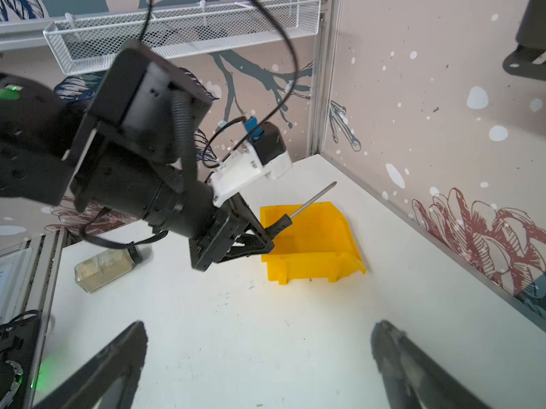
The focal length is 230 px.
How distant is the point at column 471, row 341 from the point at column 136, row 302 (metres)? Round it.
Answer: around 0.54 metres
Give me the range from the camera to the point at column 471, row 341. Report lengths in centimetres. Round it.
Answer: around 36 centimetres
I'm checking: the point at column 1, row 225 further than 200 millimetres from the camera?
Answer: yes
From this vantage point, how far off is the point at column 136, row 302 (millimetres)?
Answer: around 405 millimetres
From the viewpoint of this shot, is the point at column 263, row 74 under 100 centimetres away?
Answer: yes
